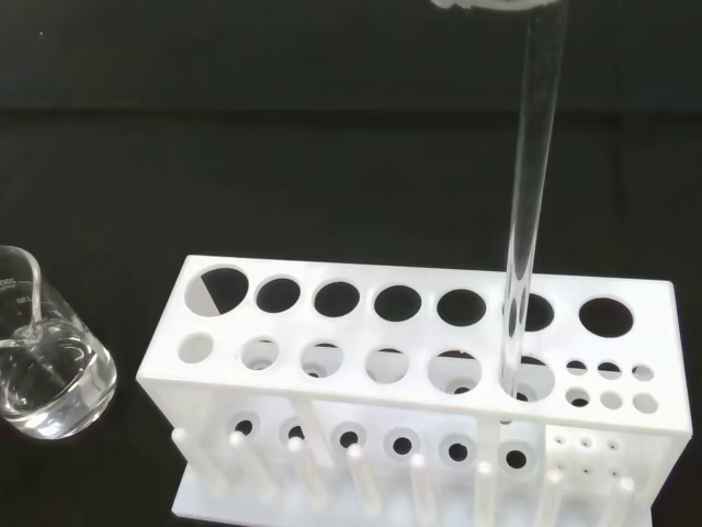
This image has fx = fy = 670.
Along the camera's viewing axis, the spot at pixel (x=567, y=180) is 0.46 metres out.
From where the picture was taken, the spot at pixel (x=48, y=446) is about 0.38 metres away.
Between the spot at pixel (x=179, y=31) and the spot at pixel (x=49, y=462), the one lying at greater depth is the spot at pixel (x=179, y=31).
As the crow flies, the spot at pixel (x=567, y=180) to the spot at pixel (x=511, y=288) is 0.19 metres.
The spot at pixel (x=360, y=371) lies at roughly 0.28 metres from the camera.
When the spot at pixel (x=511, y=288) and the spot at pixel (x=491, y=161) are compared by camera distance, the farther is the spot at pixel (x=491, y=161).
